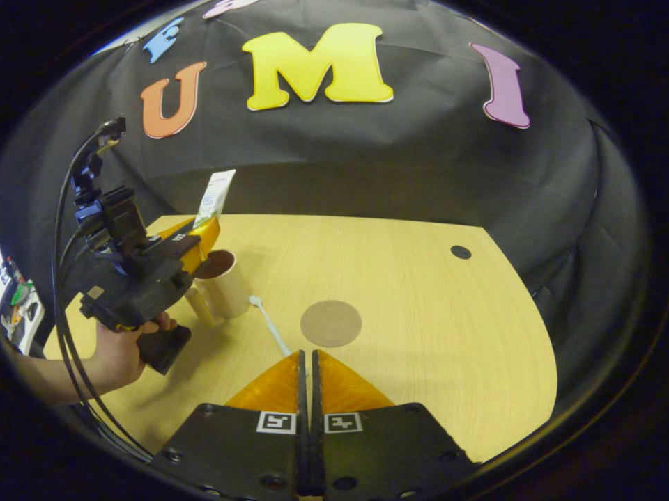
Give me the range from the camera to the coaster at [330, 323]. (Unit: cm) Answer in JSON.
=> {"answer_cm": 32.2}
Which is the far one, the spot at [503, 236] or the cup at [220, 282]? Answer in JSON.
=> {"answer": "spot at [503, 236]"}
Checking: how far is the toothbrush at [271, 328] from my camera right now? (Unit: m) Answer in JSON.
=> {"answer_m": 0.310}
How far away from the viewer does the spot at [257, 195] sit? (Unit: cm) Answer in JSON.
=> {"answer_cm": 58.3}
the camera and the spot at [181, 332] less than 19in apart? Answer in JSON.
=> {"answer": true}
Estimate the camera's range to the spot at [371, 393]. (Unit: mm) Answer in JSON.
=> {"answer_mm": 88}
